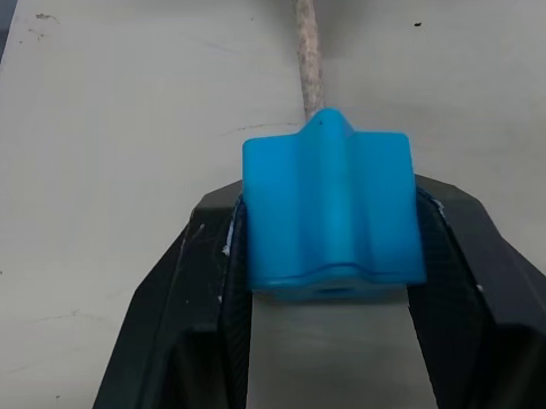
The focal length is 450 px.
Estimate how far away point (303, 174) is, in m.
0.080
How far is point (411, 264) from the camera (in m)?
0.074
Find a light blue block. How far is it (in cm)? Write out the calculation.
Pixel: (330, 186)
Opposite edges: (246, 209), (415, 198)
Size in the image = √((415 - 246)² + (209 - 198)²) = 169 px
Physical size ≈ 3.0 cm
Depth = focal length × physical size / size in the image = 450 × 3.0 / 169 = 8.0 cm
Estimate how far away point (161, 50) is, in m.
0.120
